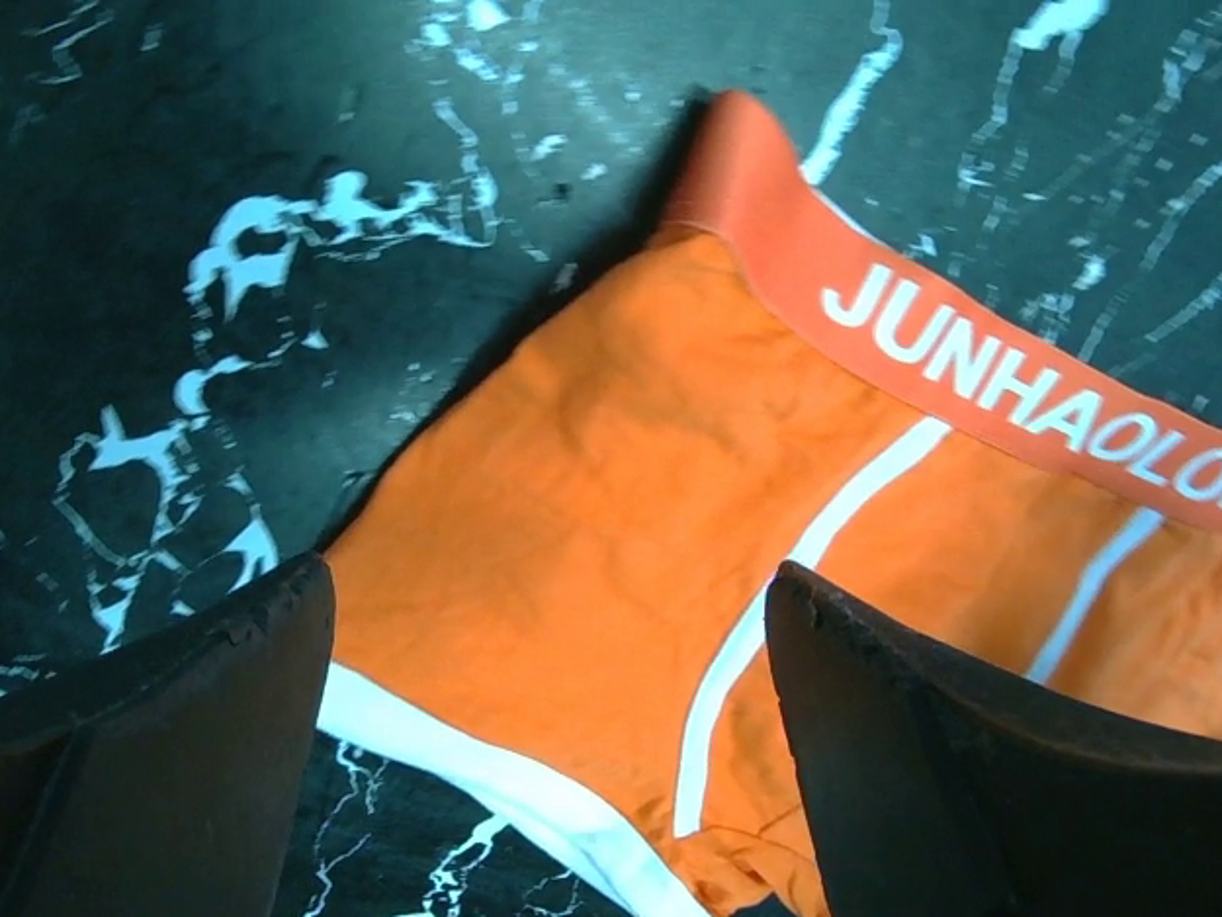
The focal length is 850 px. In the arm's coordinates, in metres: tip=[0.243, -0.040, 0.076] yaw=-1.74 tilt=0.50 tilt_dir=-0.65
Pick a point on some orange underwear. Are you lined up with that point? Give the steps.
Orange underwear: pixel (773, 405)
Going straight down, the gripper lands at: (489, 454)
Offset right in the image ≈ 0.071 m
Offset up in the image ≈ 0.008 m
Image right, in the arm's axes = (cos(yaw), sin(yaw)) = (cos(-1.74), sin(-1.74)) = (-0.168, -0.986)
Image up, in the arm's axes = (-sin(yaw), cos(yaw)) = (0.986, -0.168)
Move = offset right × image right + offset up × image up = 0.071 × (-0.168, -0.986) + 0.008 × (0.986, -0.168) = (-0.004, -0.071) m
Goal = tip + move = (0.243, -0.040) + (-0.004, -0.071) = (0.239, -0.111) m
Length of the move = √((-0.004)² + (-0.071)²) = 0.071 m
Lined up (within 0.02 m)? 0.071 ≥ 0.02, so no
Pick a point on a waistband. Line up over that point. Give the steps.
Waistband: pixel (865, 304)
Going straight down, the gripper lands at: (489, 454)
Offset right in the image ≈ 0.092 m
Offset up in the image ≈ 0.032 m
Image right, in the arm's axes = (cos(yaw), sin(yaw)) = (cos(-1.74), sin(-1.74)) = (-0.168, -0.986)
Image up, in the arm's axes = (-sin(yaw), cos(yaw)) = (0.986, -0.168)
Move = offset right × image right + offset up × image up = 0.092 × (-0.168, -0.986) + 0.032 × (0.986, -0.168) = (0.016, -0.096) m
Goal = tip + move = (0.243, -0.040) + (0.016, -0.096) = (0.259, -0.136) m
Length of the move = √(0.016² + (-0.096)²) = 0.097 m
Lined up to begin with (within 0.02 m)? 0.097 ≥ 0.02, so no
